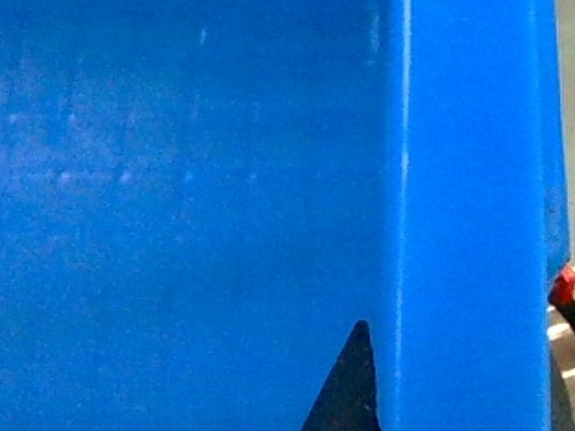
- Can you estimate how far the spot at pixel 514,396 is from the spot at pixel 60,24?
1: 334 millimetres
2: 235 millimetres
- 2: 235 millimetres
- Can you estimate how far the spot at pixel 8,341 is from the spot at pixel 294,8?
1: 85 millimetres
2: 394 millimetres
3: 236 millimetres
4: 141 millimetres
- 4: 141 millimetres
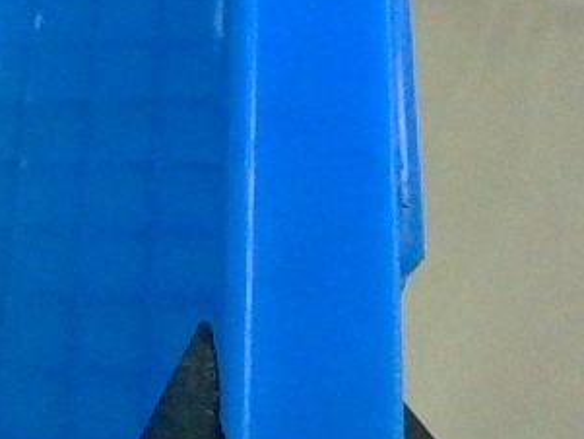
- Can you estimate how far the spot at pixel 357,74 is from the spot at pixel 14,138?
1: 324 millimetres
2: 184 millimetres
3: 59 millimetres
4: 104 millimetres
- 2: 184 millimetres
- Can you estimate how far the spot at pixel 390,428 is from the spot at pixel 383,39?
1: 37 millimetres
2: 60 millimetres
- 1: 37 millimetres
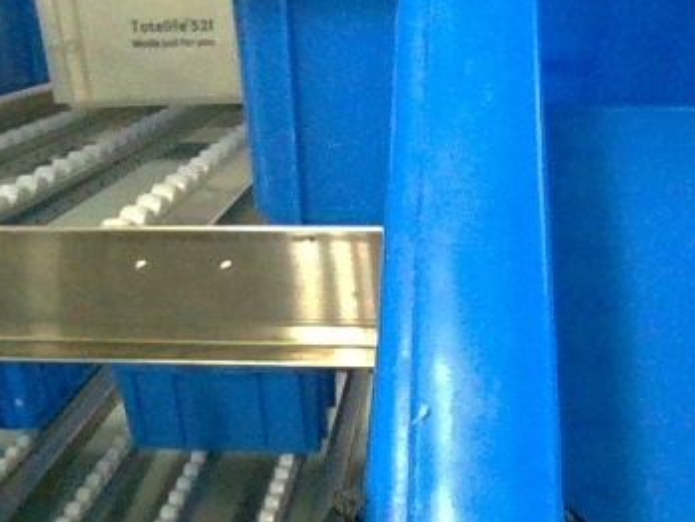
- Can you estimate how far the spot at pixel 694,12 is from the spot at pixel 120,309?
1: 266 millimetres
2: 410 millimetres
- 2: 410 millimetres
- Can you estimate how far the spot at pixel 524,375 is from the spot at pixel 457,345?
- 8 millimetres
